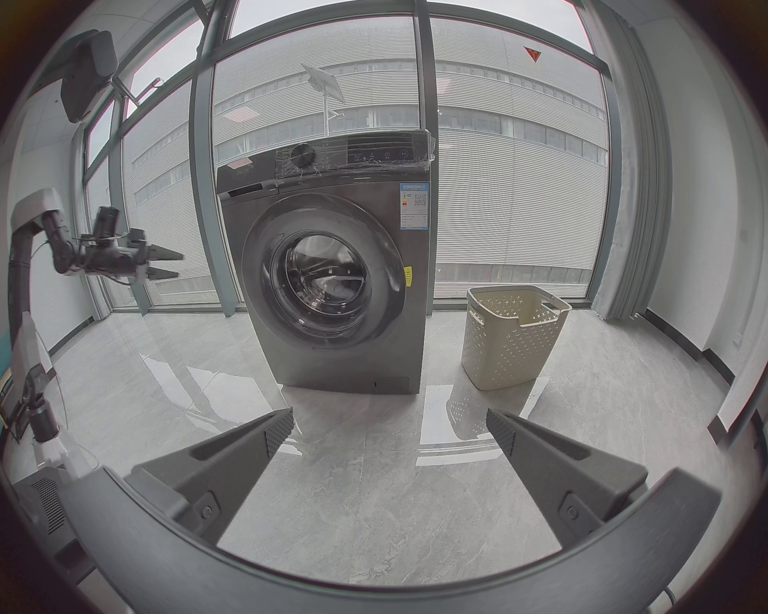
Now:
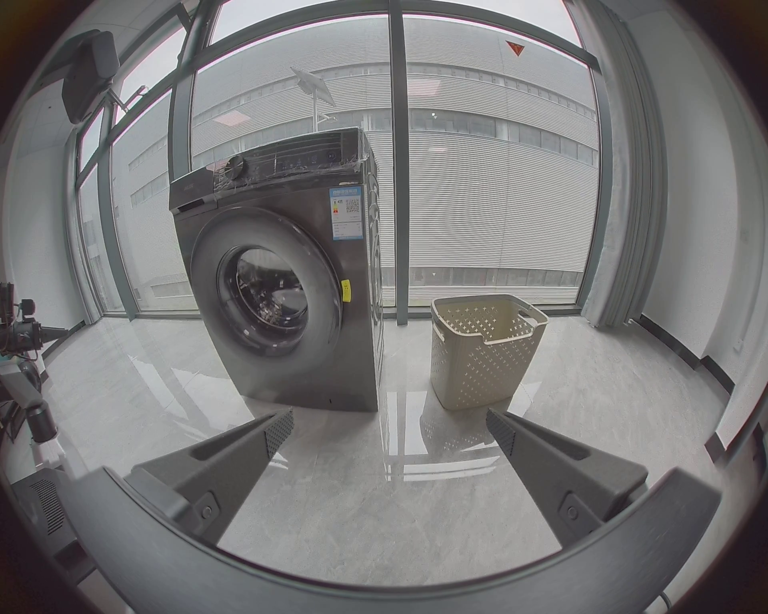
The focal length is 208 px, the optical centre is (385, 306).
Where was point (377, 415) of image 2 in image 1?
[418, 397]
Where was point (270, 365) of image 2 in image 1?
[317, 351]
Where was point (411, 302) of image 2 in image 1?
[435, 294]
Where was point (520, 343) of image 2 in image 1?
[547, 328]
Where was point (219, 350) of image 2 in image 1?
[262, 338]
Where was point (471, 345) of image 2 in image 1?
[509, 328]
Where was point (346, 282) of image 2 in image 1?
[408, 268]
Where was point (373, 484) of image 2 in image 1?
[424, 459]
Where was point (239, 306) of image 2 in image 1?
[289, 293]
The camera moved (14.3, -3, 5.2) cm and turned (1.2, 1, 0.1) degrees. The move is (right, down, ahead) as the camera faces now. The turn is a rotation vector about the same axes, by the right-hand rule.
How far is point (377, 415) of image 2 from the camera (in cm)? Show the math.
Same point in image 1: (418, 397)
Lens distortion: too large to triangulate
Estimated depth ≈ 70.8 cm
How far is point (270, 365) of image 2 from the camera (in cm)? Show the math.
Same point in image 1: (317, 351)
Lens distortion: too large to triangulate
Estimated depth ≈ 63.5 cm
